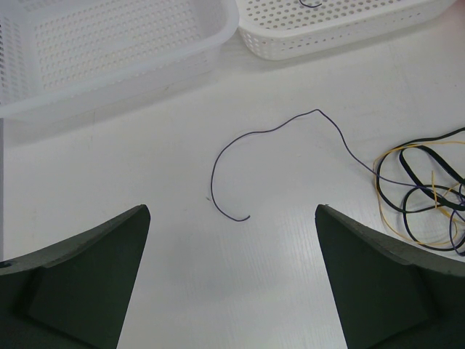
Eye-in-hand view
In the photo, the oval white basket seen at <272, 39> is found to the right of the gripper.
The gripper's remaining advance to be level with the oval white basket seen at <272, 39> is 10.2 inches.
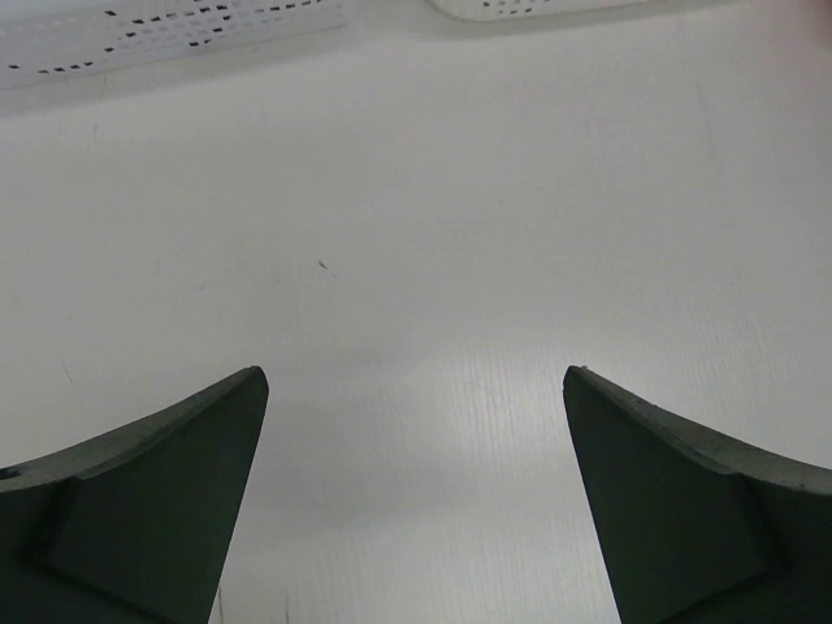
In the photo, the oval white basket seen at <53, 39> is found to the left of the gripper.
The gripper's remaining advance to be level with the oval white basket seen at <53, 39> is 9.6 inches.
